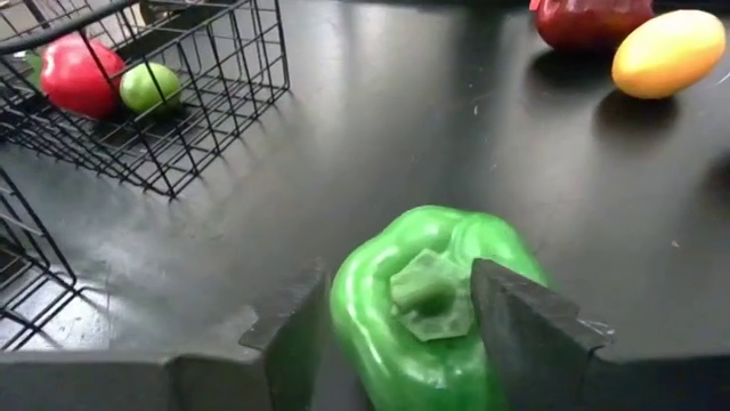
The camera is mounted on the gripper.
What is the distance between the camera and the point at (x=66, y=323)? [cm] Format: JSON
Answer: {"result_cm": 20.7}
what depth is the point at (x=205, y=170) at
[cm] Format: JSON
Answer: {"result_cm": 28.7}
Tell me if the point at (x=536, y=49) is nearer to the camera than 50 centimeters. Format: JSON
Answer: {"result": true}
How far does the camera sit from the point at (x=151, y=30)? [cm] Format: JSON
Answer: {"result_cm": 46.5}
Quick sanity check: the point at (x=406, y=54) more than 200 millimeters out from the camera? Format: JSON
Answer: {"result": true}
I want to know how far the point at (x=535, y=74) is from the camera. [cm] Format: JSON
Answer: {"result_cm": 32.8}
